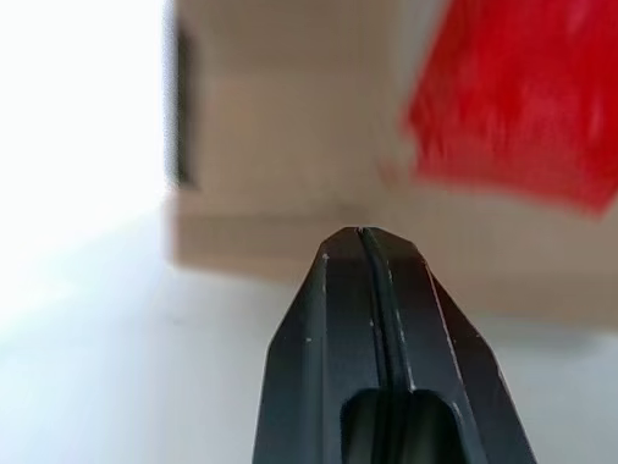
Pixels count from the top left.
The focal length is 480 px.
Seen from the camera, which is farther off, the spot at column 401, row 331 or the spot at column 606, row 178? Answer: spot at column 606, row 178
Camera-to-spot at column 468, row 160 range, in centimetres? Answer: 9.3
nearer the camera? the spot at column 385, row 358 or the spot at column 445, row 87 Answer: spot at column 385, row 358
Give me the direct distance from the spot at column 385, row 358 to the spot at column 401, row 331. In centimetres, please. Answer: 0.4
Estimate depth: the spot at column 379, row 288. In centimetres, please. Answer: 7.2
Using depth, how far is the spot at column 469, row 380 from the spot at column 379, row 288, in centimetres? Answer: 1.8
